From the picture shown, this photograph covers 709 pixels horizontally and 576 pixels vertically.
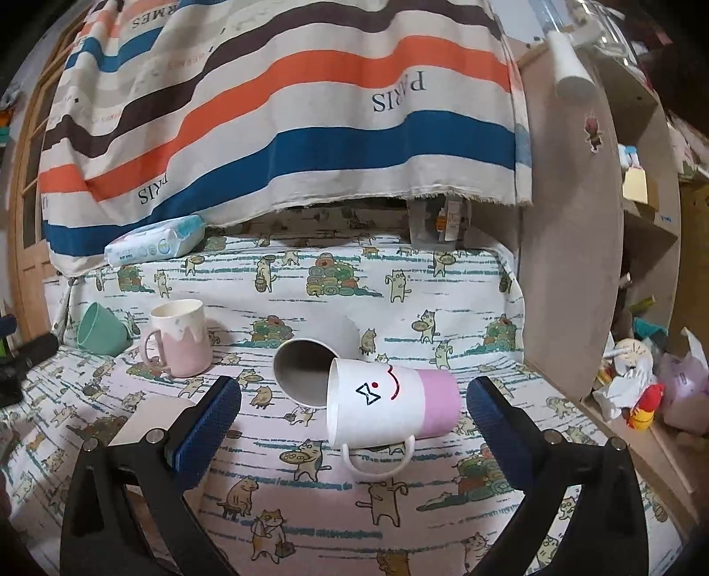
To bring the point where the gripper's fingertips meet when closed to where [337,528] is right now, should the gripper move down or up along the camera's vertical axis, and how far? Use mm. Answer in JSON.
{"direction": "down", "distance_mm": 118}

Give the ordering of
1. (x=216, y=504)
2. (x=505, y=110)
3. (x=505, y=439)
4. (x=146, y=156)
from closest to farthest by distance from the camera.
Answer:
(x=505, y=439), (x=216, y=504), (x=505, y=110), (x=146, y=156)

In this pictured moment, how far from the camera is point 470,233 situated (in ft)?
1.436

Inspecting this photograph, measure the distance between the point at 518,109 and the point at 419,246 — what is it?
0.925 ft

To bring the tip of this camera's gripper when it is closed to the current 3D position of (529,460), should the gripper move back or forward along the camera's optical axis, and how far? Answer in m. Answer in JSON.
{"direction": "back", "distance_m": 0.073}

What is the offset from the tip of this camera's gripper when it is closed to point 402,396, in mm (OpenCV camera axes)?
(35, 38, 67)

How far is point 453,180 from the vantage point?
299mm

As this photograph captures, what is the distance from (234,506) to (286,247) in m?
0.373

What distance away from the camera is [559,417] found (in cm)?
22.0

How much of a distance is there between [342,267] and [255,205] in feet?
0.596

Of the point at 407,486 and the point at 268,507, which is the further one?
the point at 407,486

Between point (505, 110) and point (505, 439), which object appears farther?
point (505, 110)

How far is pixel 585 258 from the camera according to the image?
0.238 m

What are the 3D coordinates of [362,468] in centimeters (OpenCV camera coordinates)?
(0.7, 13.8, 19.1)

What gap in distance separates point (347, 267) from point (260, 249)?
0.151 m

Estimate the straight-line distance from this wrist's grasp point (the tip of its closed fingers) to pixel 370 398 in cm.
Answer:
7.0

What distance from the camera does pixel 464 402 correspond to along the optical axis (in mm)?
277

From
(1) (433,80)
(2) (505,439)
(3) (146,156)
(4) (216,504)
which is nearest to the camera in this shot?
(2) (505,439)

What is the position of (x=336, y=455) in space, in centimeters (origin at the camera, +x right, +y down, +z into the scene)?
(-1.5, 13.4, 20.6)

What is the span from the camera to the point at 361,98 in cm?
33.6

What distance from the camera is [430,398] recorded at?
0.203m

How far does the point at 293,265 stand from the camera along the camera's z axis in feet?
1.267

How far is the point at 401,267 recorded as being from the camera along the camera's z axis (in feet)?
1.285

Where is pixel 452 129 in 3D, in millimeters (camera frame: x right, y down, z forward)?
(125, -216, 282)

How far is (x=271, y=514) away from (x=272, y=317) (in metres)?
0.300

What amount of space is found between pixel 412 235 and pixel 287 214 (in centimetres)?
26.3

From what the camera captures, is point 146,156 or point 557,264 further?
point 146,156
